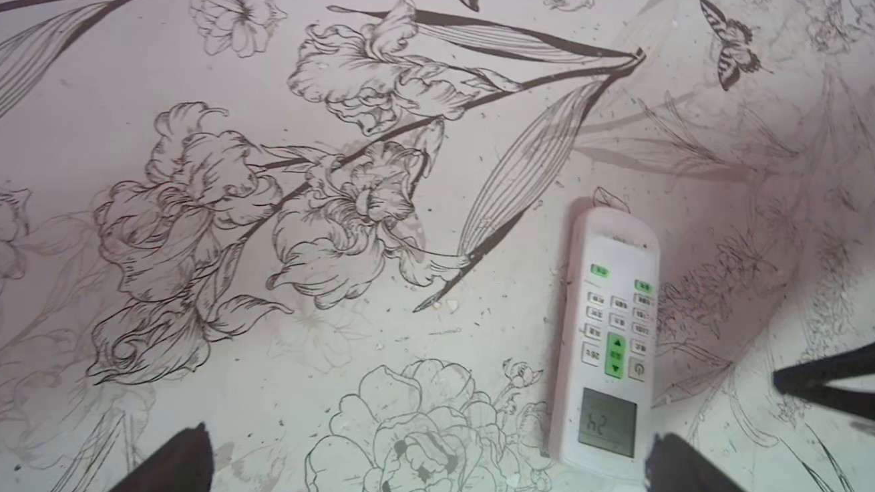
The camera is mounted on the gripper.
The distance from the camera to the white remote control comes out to 249 mm.
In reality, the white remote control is 57 mm wide.
